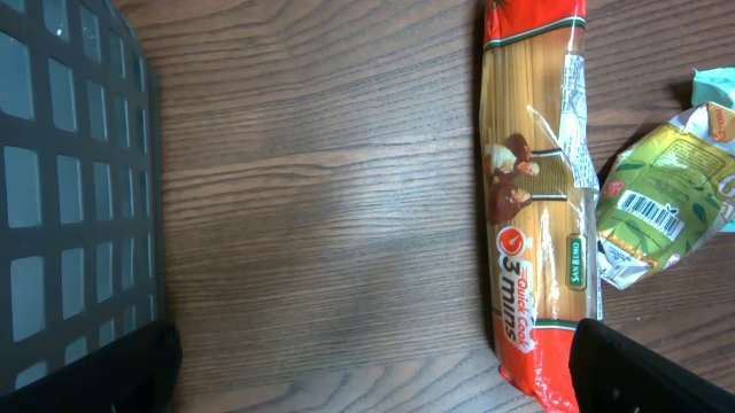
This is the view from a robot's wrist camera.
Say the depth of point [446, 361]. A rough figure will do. 273mm
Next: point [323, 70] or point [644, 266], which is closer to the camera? point [644, 266]
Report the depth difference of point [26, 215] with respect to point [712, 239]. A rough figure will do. -161mm
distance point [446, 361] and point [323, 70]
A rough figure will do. 229mm
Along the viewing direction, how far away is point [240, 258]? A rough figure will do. 264mm
